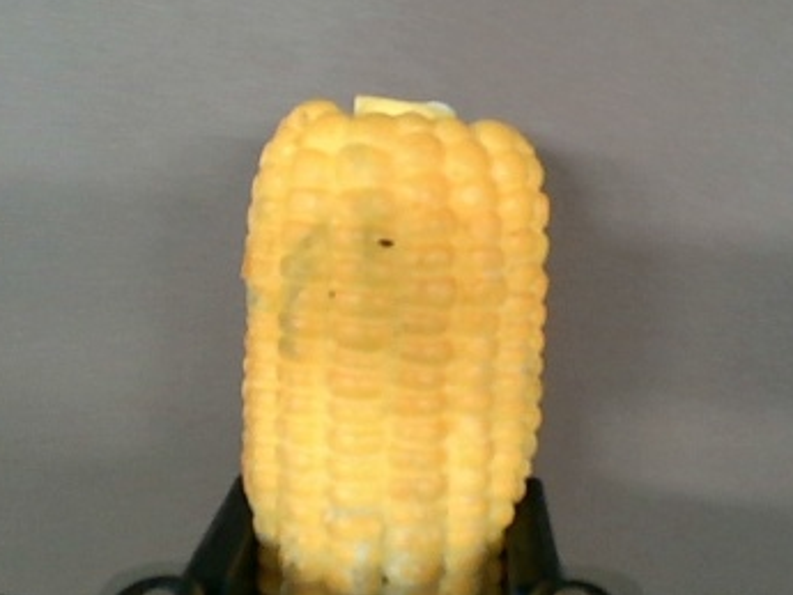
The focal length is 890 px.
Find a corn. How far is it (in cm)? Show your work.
Position in the image: (396, 242)
Opposite edges: (244, 425), (536, 425)
Span in the image = 536 − 244 = 292 px
Physical span ≈ 4.4 cm
Depth = focal length × physical span ÷ span in the image = 890 × 4.4 ÷ 292 = 13.4 cm
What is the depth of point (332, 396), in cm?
12.7
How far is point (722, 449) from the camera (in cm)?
16.9
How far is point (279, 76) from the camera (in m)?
0.170
